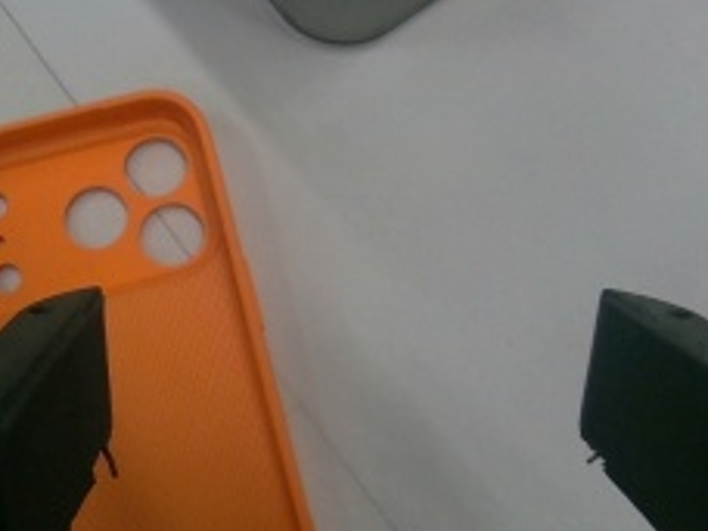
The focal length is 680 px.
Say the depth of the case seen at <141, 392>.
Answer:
Approximately 16.1 centimetres.
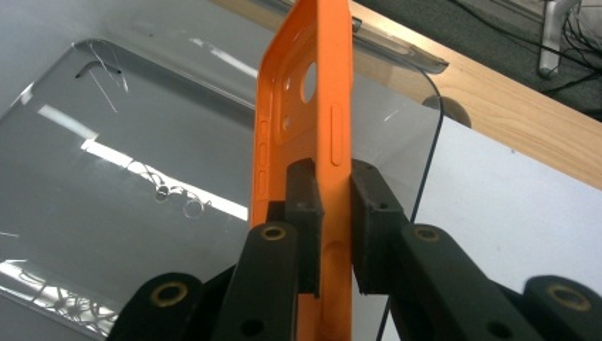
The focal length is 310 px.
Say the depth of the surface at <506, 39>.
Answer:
Approximately 134.5 centimetres.
